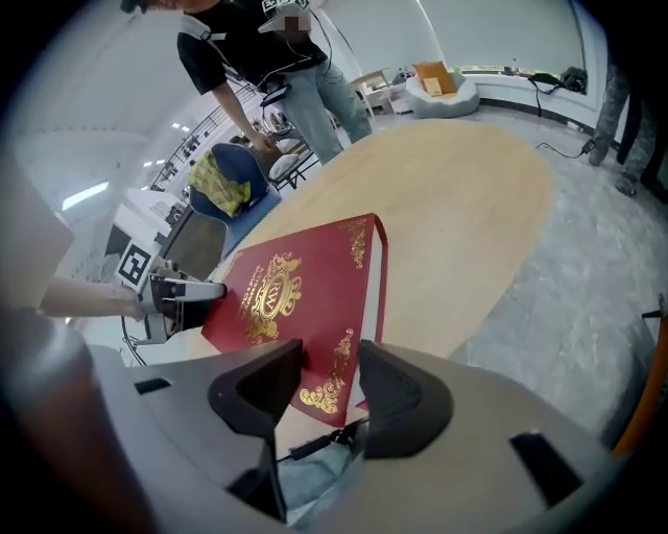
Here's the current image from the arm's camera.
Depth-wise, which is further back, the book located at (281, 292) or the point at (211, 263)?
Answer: The point at (211, 263).
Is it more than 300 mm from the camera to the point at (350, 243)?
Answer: No.
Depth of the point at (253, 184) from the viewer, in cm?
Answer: 79.8 cm.
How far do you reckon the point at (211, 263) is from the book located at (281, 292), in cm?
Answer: 191.1 cm.
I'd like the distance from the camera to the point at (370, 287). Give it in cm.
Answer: 11.9 cm.
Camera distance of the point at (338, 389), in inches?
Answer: 3.7 in.
